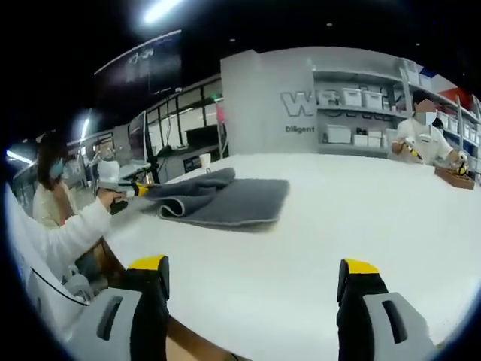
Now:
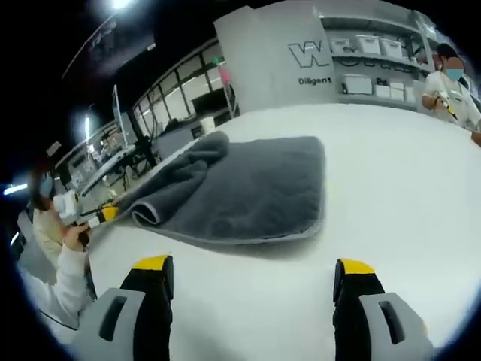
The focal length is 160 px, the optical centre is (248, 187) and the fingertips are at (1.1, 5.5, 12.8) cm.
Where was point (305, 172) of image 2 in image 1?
[274, 200]
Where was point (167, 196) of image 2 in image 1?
[192, 200]
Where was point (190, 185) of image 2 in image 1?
[206, 198]
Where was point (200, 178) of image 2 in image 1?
[213, 196]
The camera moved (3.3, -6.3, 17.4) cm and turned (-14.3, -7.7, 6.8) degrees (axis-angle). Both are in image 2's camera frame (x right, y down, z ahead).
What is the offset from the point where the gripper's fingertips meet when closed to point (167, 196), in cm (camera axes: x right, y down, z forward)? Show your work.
Match in image 1: (192, 200)
Lens distortion: small
Corrected for the turn = (192, 200) rotated by (14.3, 7.7, -6.8) degrees = (214, 165)
Parallax in x = 214 − 167 = 47 px
Pixels from centre = 214 − 248 = -34 px
Depth = (focal length × move right − pixels from centre × move ahead) ÷ parallax = (160 × 3.3 − (-34) × 17.4) ÷ 47 = (528 − (-591.6)) ÷ 47 = 1119.6 ÷ 47 = 23.8 cm
Right of the camera ≈ -13.2 cm
Down from the camera ≈ 1.5 cm
From the fingertips = (right, down, depth) − fingertips = (-13.2, 1.5, 23.8) − (1.1, 5.5, 12.8) = (-14.3, -4.0, 11.0) cm
Between the fingers? no
